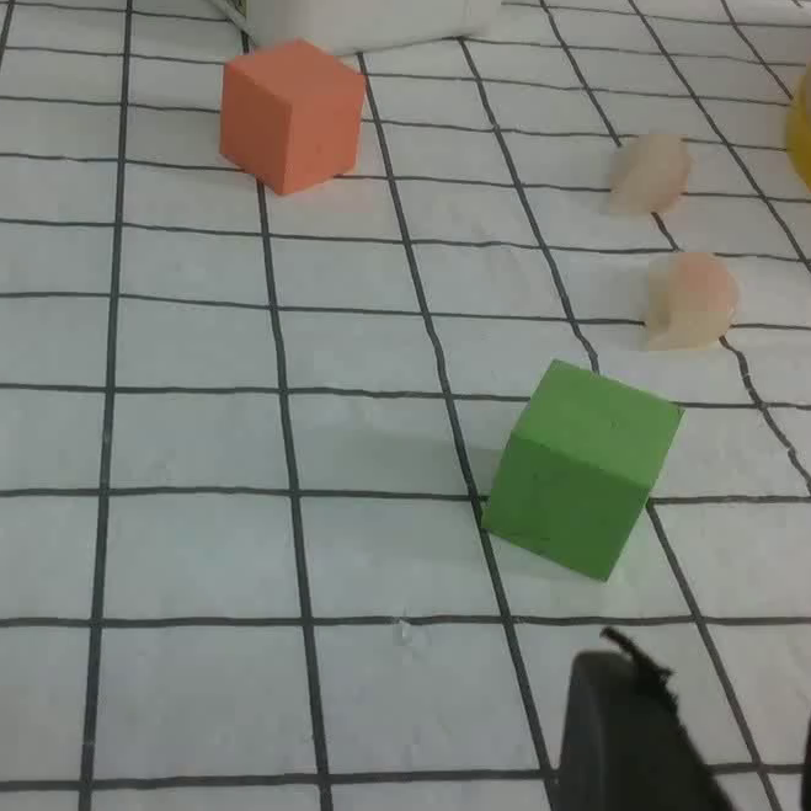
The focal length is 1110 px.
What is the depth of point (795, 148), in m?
0.44
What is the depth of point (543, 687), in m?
0.25
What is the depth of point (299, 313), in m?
0.34
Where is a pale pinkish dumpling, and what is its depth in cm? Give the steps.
Pixel: (652, 164)
Edges: (611, 174), (688, 174)
Apparent span = 688 − 611 = 77 px
Physical span ≈ 2.7 cm
Distance from the camera = focal length × physical span / apparent span = 1110 × 2.7 / 77 = 38.9 cm
